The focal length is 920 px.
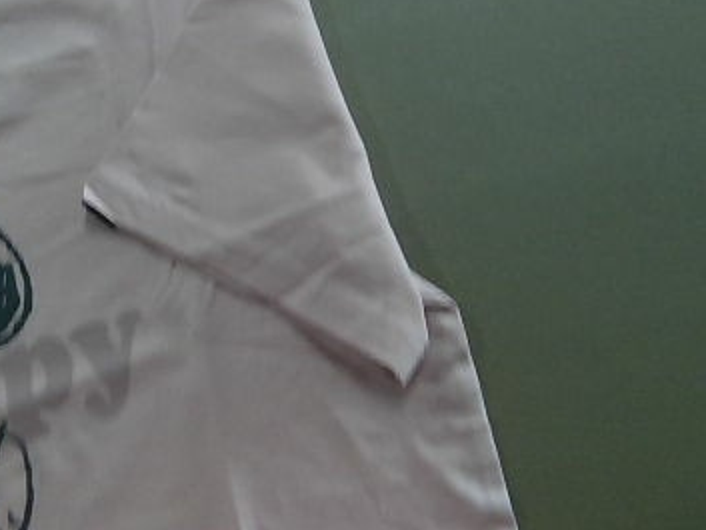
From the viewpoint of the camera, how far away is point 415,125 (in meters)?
0.432

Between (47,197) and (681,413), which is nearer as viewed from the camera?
(681,413)

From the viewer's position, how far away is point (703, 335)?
412 mm

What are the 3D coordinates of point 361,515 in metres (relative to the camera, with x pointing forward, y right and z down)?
(0.406, 0.003, 0.108)

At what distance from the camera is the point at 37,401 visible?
0.424 metres

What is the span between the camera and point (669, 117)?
42.5 centimetres

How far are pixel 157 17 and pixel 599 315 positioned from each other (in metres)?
0.250

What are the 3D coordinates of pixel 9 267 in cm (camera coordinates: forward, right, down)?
(43.2, -16.5, 0.1)

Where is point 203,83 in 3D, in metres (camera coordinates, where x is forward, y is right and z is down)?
(0.439, -0.072, -0.088)

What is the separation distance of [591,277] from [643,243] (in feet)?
0.088

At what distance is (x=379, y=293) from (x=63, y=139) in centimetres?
17.1

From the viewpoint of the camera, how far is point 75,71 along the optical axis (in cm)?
44.2

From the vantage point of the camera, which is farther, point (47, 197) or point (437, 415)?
point (47, 197)

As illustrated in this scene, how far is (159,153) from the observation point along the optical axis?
0.434 metres

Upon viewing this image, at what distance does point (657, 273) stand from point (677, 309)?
1.7 cm

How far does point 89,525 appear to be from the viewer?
0.416 m

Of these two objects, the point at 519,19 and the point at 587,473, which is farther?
the point at 519,19

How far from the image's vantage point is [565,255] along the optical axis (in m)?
0.420

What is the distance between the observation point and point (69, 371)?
1.395 feet

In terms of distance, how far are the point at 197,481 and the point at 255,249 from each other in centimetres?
10.8

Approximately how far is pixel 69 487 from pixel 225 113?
189mm
